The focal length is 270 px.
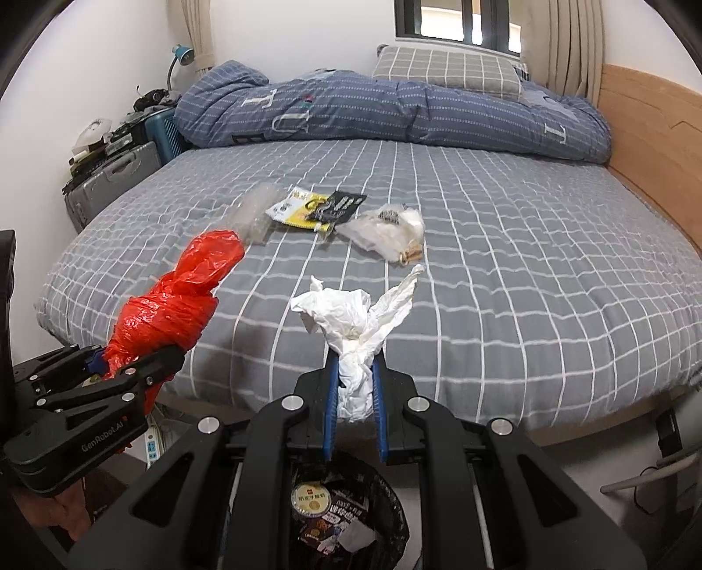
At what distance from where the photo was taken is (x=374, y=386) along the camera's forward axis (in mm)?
90

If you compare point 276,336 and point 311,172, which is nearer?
point 276,336

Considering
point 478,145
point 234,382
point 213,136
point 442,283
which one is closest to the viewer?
point 234,382

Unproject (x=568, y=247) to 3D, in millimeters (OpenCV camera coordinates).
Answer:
(351, -64, 347)

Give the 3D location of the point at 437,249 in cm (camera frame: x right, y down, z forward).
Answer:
(10.3, -4.7, 33.9)

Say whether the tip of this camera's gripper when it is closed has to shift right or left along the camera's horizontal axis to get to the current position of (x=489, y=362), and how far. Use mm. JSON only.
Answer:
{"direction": "right", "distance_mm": 119}

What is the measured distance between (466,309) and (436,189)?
1.045 ft

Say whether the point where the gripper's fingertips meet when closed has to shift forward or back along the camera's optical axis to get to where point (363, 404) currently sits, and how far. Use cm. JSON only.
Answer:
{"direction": "back", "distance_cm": 3.3}

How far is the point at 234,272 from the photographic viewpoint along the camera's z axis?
31.6 cm

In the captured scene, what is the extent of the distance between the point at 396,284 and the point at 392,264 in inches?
1.42

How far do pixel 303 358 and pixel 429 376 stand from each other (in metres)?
0.111

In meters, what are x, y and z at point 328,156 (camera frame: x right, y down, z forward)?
(-0.081, -0.360, 0.692)

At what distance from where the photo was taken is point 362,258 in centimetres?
32.3

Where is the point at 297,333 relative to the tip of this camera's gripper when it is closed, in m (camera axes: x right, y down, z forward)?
(-0.056, 0.007, 0.113)

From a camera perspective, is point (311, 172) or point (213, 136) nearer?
point (311, 172)

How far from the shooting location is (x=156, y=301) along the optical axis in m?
0.141

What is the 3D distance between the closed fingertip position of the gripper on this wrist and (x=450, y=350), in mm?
129

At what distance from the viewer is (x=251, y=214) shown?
36.3cm

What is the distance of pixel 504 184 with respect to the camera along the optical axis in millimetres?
537

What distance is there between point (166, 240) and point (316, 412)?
0.455 m

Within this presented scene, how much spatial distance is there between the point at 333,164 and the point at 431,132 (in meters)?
0.386

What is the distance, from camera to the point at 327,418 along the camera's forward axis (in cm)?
7.1

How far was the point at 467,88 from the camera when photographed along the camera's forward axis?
739 millimetres

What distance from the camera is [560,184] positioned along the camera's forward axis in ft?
1.953

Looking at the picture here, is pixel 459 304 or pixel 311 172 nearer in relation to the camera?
pixel 459 304

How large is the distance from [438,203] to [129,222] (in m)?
0.689

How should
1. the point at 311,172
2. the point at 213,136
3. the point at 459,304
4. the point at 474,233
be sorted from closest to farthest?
1. the point at 459,304
2. the point at 474,233
3. the point at 311,172
4. the point at 213,136
